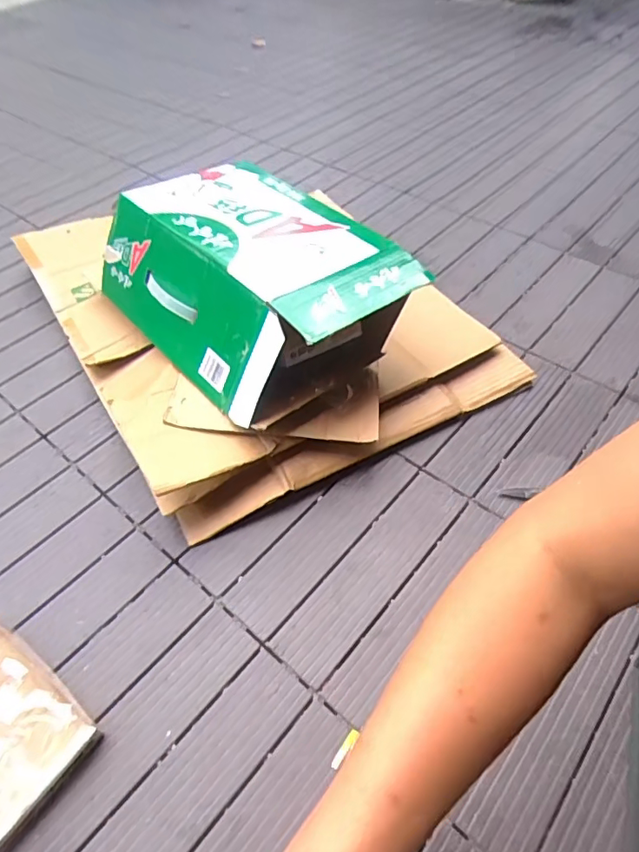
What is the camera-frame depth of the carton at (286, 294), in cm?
72.3
